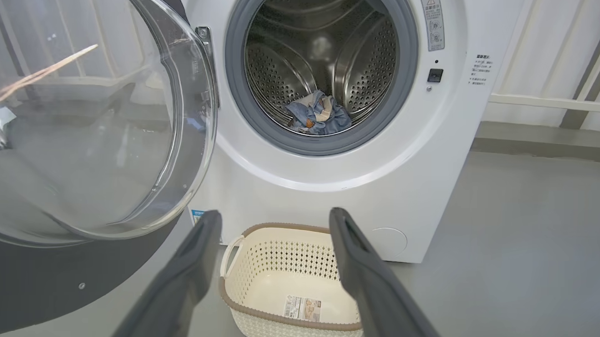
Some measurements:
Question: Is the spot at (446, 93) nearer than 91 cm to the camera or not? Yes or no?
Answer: yes

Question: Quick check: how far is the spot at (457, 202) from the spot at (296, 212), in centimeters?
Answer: distance from the spot at (457, 202) to the spot at (296, 212) is roughly 58.9 cm

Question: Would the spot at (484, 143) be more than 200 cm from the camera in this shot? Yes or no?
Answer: no

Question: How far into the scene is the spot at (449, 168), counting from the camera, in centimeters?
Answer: The estimated depth of the spot at (449, 168) from the camera is 50.2 cm.

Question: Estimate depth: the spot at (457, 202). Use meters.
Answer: From the viewpoint of this photo, the spot at (457, 202) is 0.885 m away.

